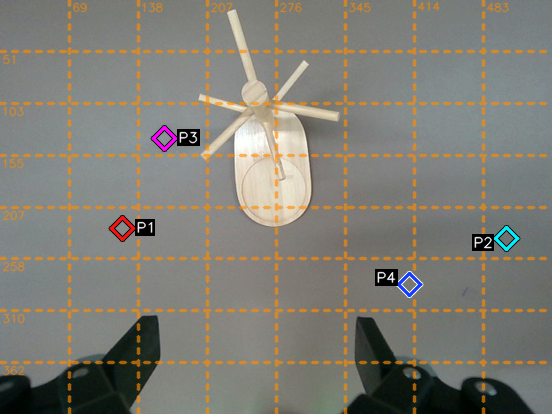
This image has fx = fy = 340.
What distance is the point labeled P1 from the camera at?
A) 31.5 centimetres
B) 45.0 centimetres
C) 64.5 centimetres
C

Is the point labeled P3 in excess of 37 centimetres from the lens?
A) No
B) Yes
B

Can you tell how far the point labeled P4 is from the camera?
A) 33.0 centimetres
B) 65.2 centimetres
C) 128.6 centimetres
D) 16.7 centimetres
B

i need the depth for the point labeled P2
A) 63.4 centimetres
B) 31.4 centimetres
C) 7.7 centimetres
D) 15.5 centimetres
A

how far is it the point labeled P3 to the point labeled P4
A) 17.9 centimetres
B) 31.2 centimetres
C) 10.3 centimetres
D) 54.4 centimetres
D

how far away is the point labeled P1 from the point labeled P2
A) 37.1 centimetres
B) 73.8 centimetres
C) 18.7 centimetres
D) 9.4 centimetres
B

